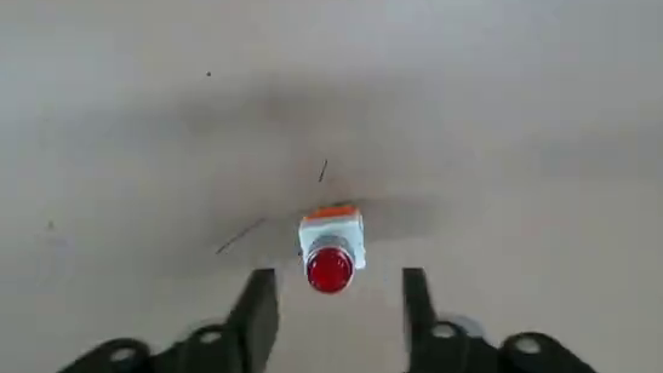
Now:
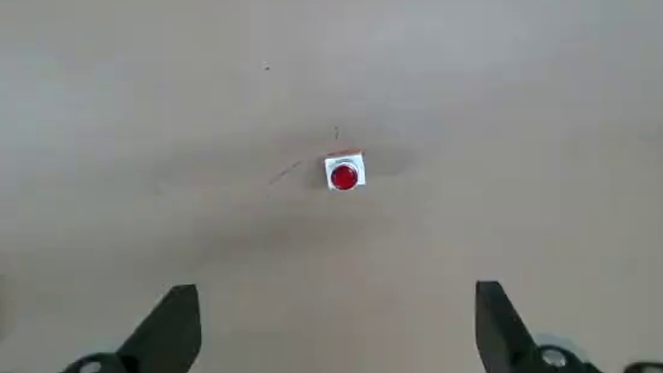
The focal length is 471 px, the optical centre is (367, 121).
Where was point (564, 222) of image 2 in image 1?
out of view
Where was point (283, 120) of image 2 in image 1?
[239, 154]
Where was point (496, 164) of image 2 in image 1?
[566, 217]
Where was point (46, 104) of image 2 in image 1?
out of view
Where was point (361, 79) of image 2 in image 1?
[361, 90]
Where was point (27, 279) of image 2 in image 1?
out of view
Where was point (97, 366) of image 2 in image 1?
on the gripper
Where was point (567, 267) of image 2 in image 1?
out of view
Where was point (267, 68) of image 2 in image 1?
[213, 73]
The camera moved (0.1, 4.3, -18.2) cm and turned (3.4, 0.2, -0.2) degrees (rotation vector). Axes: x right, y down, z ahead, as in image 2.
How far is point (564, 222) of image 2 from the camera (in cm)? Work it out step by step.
In image 1: out of view, so can't triangulate
Depth ≈ 52.1 cm
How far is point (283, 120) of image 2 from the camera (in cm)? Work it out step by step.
In image 1: (239, 154)
Lens distortion: small
Without the rotation = (239, 154) rotated by (-3.4, -0.2, 0.2) degrees = (236, 182)
Disparity in y = 182 - 120 = 62 px
Pixels from centre = 182 - 121 = 61 px
Depth = (focal length · move down - pixels from centre · move ahead) / disparity = (471 · 4.3 - 61 · (-18.2)) / 62 = (2025.3 - (-1110.2)) / 62 = 3135.5 / 62 = 50.6 cm
